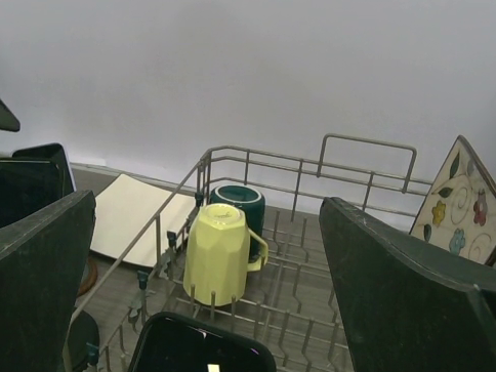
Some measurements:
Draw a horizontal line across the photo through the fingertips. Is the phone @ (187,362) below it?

Yes

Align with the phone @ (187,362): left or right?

Left

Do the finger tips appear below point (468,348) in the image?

No

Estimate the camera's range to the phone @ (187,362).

21.0 centimeters

